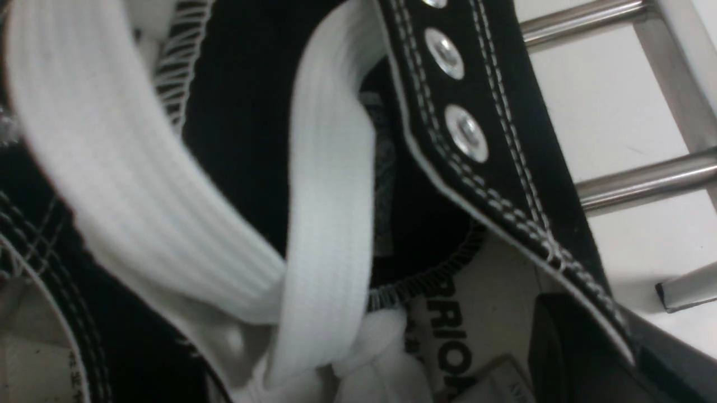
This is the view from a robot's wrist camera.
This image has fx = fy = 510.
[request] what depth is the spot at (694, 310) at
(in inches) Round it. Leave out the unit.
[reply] 8
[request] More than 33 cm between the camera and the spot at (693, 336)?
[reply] Nope
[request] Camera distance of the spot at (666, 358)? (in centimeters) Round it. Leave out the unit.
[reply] 8
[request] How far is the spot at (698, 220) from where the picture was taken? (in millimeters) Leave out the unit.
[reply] 211
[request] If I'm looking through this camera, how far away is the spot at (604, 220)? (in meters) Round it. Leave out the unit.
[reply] 0.22
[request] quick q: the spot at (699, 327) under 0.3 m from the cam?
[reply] Yep
